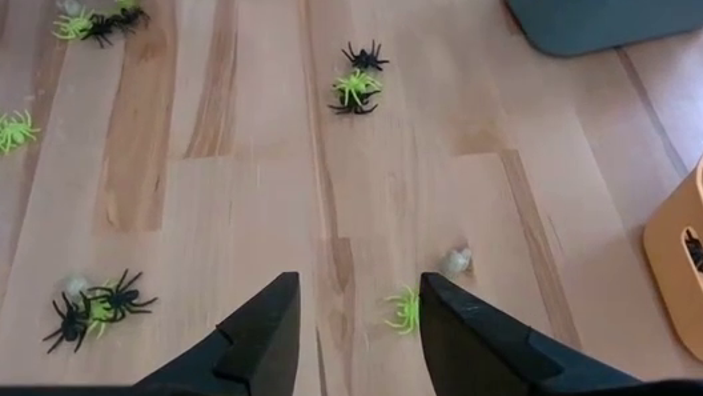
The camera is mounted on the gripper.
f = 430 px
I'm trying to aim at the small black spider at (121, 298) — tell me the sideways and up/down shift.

Left by 12.3cm; down by 6.5cm.

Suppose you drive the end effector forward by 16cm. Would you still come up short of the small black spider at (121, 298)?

No.

